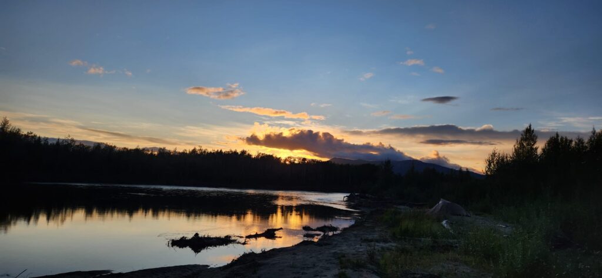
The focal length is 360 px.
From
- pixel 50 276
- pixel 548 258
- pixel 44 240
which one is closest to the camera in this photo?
pixel 548 258

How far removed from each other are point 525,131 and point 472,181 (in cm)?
1040

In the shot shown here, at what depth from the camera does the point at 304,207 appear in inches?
2008

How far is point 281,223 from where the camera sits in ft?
106

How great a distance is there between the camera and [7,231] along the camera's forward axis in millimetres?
21812

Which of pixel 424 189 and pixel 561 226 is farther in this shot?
pixel 424 189

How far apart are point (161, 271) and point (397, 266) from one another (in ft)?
29.9

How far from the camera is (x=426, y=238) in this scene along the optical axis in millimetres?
16672

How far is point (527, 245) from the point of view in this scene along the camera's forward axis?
9.06 m

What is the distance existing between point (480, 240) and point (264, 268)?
7.67 metres

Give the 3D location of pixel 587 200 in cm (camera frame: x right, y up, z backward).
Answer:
(1542, -332, -1933)

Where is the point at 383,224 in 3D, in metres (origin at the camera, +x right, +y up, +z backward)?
(6.52, -6.73, -28.34)

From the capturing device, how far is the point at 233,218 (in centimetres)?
3316

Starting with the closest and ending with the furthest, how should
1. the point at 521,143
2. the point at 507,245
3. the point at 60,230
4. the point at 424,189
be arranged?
the point at 507,245 < the point at 60,230 < the point at 521,143 < the point at 424,189

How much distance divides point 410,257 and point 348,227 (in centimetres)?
1533

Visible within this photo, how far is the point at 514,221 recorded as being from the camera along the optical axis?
2098 centimetres

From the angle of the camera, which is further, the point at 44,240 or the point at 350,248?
the point at 44,240

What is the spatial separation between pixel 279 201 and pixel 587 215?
48.8 meters

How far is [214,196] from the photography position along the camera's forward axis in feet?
216

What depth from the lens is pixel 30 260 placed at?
51.9ft

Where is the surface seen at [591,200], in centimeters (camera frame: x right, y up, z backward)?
(1473, -313, -1820)

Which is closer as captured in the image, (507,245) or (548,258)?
(548,258)

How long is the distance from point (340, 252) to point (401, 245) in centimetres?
295
